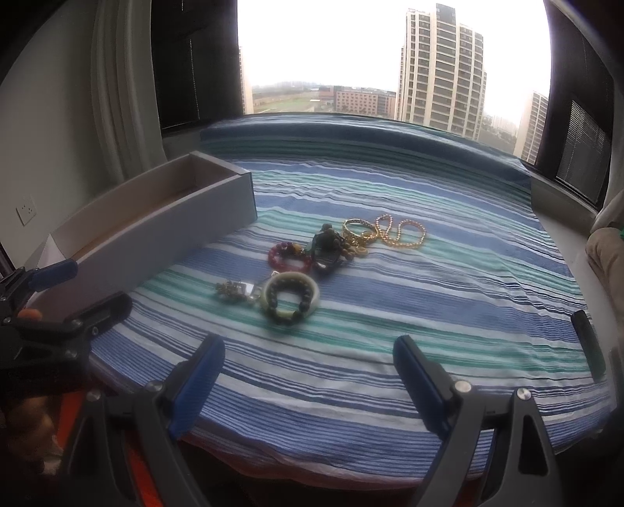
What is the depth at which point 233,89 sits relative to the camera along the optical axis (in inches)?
28.05

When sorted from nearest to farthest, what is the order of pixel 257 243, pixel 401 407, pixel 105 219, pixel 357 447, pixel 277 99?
pixel 357 447 → pixel 401 407 → pixel 257 243 → pixel 105 219 → pixel 277 99

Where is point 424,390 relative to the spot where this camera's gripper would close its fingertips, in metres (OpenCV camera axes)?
(0.043, 0.011, -0.054)

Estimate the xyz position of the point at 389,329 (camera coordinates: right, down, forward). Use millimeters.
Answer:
(100, 76, 279)

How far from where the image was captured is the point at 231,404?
213 mm

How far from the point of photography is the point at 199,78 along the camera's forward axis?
687 millimetres

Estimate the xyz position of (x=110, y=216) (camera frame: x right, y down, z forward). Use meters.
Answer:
(-0.519, -0.135, 0.456)

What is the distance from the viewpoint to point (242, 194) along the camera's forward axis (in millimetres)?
399

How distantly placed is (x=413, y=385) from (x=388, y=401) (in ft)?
0.53

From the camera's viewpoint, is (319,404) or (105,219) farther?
(105,219)

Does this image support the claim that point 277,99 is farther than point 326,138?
Yes

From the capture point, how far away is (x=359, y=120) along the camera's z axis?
681mm

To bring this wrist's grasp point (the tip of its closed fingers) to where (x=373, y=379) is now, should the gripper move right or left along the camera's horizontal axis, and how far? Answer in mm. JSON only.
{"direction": "right", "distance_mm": 68}

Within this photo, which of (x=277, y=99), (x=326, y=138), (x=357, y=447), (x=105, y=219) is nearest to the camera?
(x=357, y=447)

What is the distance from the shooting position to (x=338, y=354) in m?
0.26

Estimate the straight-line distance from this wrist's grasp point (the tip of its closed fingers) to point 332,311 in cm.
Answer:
17.6

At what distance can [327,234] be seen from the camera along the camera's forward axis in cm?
35.6

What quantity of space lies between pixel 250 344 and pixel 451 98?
0.98m

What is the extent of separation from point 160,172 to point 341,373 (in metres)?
0.62

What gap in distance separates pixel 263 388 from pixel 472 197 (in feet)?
2.29

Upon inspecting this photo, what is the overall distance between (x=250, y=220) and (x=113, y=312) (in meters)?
0.36

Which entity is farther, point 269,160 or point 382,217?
point 269,160

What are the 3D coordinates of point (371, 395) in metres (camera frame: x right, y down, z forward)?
(0.065, 0.133, 0.220)

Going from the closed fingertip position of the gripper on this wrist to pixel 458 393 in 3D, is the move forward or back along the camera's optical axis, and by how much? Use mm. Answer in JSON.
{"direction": "back", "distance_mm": 65}

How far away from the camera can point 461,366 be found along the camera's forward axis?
0.761ft

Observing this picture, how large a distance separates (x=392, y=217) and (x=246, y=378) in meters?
0.40

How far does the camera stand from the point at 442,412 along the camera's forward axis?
6.1cm
